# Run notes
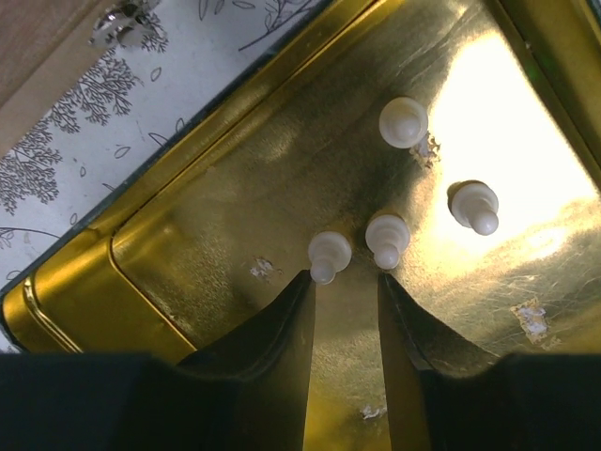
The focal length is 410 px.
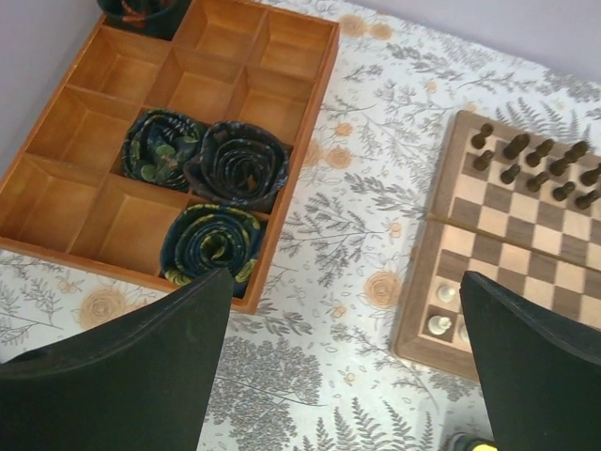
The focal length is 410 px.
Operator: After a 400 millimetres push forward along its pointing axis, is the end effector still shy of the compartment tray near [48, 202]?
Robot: no
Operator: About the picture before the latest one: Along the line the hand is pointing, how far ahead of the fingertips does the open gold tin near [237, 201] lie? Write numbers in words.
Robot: twenty-three millimetres
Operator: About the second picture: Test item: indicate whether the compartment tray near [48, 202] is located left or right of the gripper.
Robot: left
